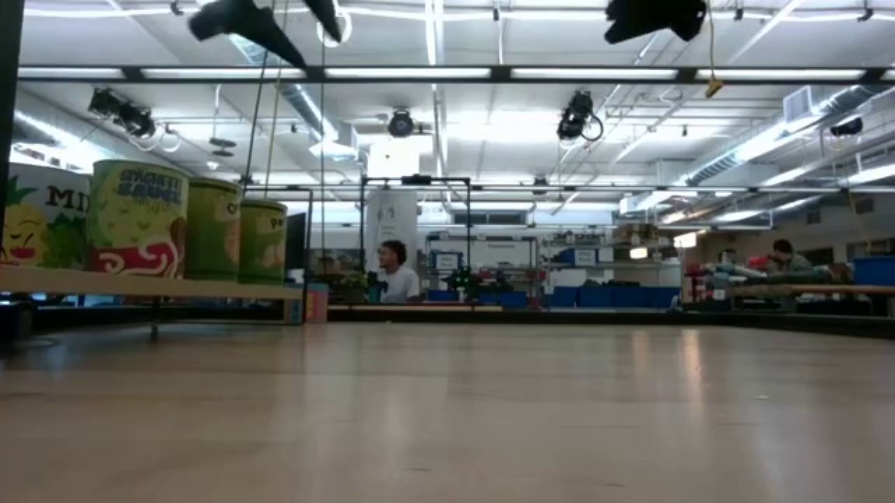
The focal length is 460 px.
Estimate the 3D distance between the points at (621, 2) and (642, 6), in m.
0.051
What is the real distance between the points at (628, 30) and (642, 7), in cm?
2.4
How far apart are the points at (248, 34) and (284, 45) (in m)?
0.034
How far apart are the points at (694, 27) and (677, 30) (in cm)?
2.7
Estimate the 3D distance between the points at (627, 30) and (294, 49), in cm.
32.2
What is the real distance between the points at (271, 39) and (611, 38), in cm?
32.0
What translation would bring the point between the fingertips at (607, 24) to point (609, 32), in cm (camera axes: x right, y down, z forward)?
0.6, 0.0, 1.5
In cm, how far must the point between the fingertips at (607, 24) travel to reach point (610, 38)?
1.7
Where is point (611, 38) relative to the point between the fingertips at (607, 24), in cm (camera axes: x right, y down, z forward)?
0.8, 0.5, 1.4
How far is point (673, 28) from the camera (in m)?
0.451
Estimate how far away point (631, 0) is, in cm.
35.6
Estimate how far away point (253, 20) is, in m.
0.440
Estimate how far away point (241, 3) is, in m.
0.440
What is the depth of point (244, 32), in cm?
44.1
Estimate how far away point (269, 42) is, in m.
0.449
